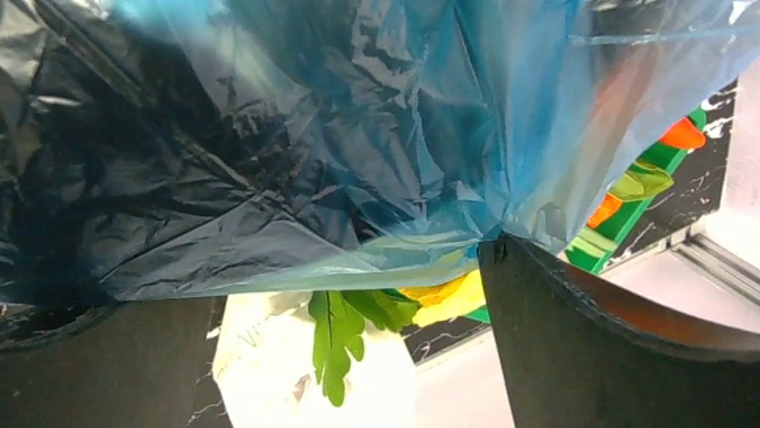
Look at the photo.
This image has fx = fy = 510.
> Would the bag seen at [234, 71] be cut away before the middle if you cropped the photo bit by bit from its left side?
yes
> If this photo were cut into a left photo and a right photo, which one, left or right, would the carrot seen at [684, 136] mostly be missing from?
left
